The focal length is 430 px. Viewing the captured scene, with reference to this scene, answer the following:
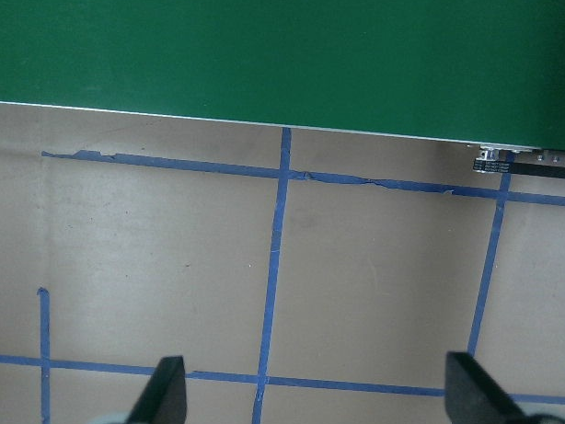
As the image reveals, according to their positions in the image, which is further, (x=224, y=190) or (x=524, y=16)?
(x=224, y=190)

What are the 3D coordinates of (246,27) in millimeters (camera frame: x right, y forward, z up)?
(-30, 355, 154)

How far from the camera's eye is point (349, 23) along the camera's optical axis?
1.174ft

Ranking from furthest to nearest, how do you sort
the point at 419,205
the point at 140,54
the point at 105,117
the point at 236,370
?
the point at 236,370
the point at 419,205
the point at 105,117
the point at 140,54

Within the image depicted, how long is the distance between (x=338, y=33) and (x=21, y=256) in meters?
0.40

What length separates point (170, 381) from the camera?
0.13 m

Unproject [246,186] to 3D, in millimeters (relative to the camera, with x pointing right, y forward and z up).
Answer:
(-38, 453, 27)

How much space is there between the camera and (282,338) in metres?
0.49

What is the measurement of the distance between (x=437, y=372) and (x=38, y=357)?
45.9 cm

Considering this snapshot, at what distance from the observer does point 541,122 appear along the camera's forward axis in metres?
0.38

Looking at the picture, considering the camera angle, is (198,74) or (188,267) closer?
(198,74)

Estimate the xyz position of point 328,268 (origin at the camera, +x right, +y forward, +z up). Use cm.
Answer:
(5.1, 47.3, -6.2)

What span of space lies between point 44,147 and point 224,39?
22.7 cm

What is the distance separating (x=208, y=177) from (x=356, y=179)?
157mm

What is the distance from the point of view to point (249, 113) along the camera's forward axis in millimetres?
365

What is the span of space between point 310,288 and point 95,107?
282 millimetres

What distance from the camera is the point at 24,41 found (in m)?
0.35

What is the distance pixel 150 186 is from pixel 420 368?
36.9cm

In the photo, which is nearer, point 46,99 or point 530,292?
point 46,99

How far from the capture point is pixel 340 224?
1.523 feet

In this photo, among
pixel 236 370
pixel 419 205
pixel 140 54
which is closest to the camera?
pixel 140 54

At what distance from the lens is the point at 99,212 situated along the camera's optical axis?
453mm

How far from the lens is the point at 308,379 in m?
0.50
